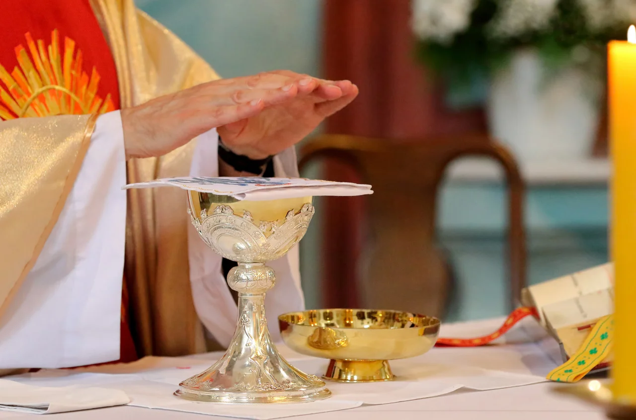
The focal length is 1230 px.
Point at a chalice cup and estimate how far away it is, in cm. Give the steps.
Pixel: (251, 284)
Edge pixels: (245, 200), (253, 403)
Apparent span = sqrt((253 - 245)**2 + (403 - 200)**2) = 203 px
Actual span ~ 16.3 cm
Distance = focal length * actual span / apparent span = 1230 * 16.3 / 203 = 98.8 cm
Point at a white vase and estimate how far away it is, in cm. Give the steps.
Pixel: (544, 109)
Edge pixels: (492, 83), (595, 136)
Apparent span = sqrt((595 - 492)**2 + (136 - 83)**2) = 116 px
Actual span ~ 21.6 cm
Distance = focal length * actual span / apparent span = 1230 * 21.6 / 116 = 229.0 cm
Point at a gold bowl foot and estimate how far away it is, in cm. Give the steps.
Pixel: (358, 371)
Edge pixels: (327, 370), (394, 375)
Apparent span = sqrt((394 - 327)**2 + (375 - 370)**2) = 67 px
Actual span ~ 5.9 cm
Distance = focal length * actual span / apparent span = 1230 * 5.9 / 67 = 108.3 cm
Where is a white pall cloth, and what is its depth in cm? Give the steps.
Pixel: (259, 188)
Edge pixels: (126, 186), (372, 192)
Apparent span = sqrt((372 - 126)**2 + (192 - 186)**2) = 246 px
Actual span ~ 19.5 cm
Distance = focal length * actual span / apparent span = 1230 * 19.5 / 246 = 97.5 cm
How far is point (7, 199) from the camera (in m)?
1.10
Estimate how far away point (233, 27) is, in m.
2.36
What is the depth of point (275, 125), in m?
1.30
